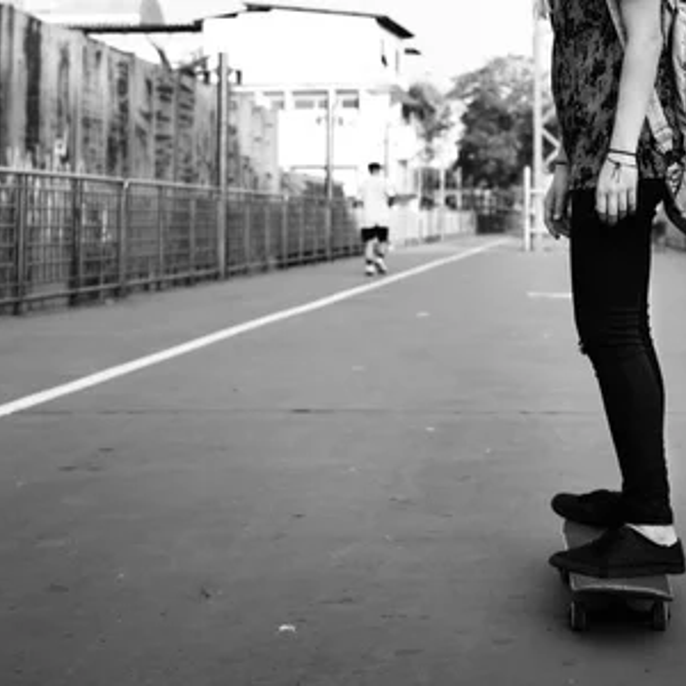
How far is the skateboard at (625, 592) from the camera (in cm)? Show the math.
Endpoints: (559, 576), (669, 576)
Actual span ≈ 24.1 cm
Span in pixels = 669 - 559 = 110 px
Focal length ≈ 1380 px
Depth = focal length · actual span / span in pixels = 1380 · 24.1 / 110 = 302.3 cm
